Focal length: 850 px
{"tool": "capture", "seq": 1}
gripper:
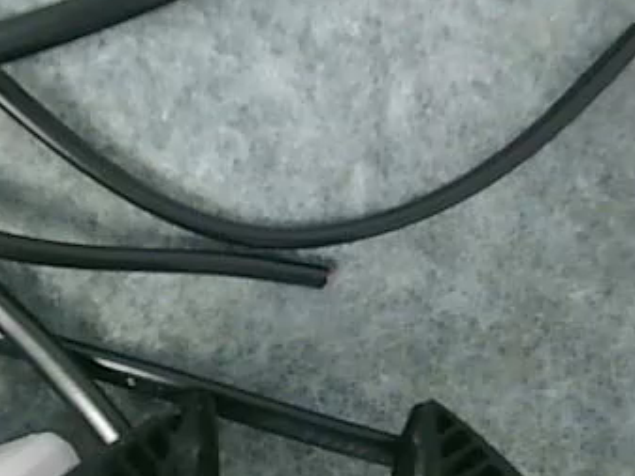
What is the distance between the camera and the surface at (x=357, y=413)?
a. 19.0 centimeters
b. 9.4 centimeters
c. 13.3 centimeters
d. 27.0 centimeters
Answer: c. 13.3 centimeters
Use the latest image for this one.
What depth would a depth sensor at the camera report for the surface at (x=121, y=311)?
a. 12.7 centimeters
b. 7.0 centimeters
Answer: a. 12.7 centimeters
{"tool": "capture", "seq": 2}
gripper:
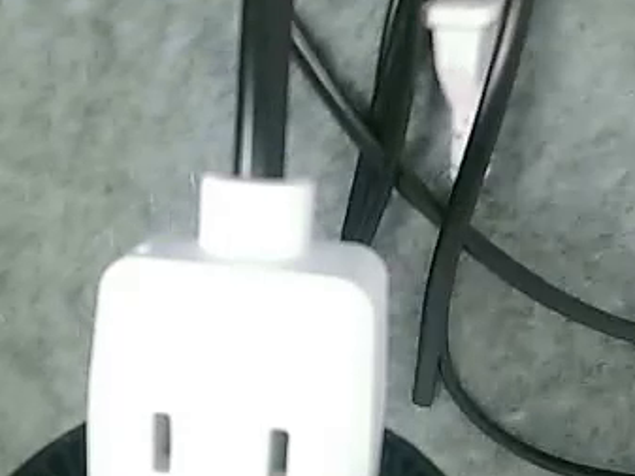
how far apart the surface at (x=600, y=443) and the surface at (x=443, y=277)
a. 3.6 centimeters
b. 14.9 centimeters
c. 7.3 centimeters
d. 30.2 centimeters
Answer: c. 7.3 centimeters
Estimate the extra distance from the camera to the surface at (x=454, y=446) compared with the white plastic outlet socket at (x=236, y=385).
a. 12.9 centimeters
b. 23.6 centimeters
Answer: a. 12.9 centimeters
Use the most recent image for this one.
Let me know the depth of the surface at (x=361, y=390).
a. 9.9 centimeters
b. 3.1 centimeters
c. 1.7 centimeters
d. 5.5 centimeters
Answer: a. 9.9 centimeters
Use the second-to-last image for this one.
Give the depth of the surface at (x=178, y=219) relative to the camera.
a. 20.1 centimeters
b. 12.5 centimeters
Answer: b. 12.5 centimeters
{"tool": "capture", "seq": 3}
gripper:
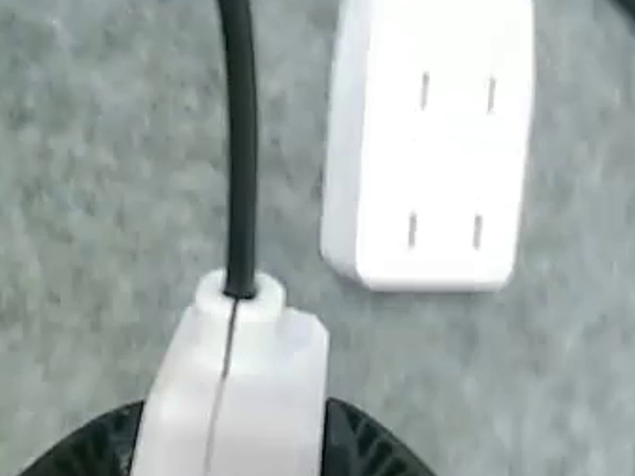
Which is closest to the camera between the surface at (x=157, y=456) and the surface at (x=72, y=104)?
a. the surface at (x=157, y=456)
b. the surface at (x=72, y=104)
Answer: a. the surface at (x=157, y=456)
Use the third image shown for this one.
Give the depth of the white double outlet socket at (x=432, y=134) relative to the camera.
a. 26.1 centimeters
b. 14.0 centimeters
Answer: b. 14.0 centimeters
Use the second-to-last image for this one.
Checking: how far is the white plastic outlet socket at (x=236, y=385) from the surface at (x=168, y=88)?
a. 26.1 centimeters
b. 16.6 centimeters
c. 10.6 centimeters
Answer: c. 10.6 centimeters
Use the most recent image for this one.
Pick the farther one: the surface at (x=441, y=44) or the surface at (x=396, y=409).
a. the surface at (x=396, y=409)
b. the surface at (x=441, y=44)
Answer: a. the surface at (x=396, y=409)
